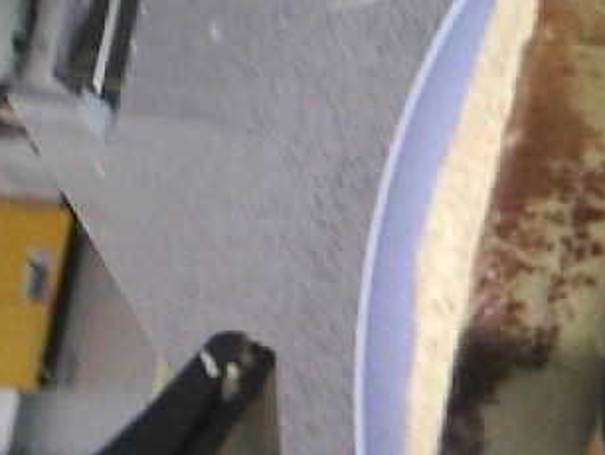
The depth of the spot at (x=511, y=226) is 11 cm.
The depth of the spot at (x=352, y=331) is 36 cm.
The depth of the spot at (x=289, y=93) is 46 cm.
The depth of the spot at (x=200, y=301) is 53 cm.
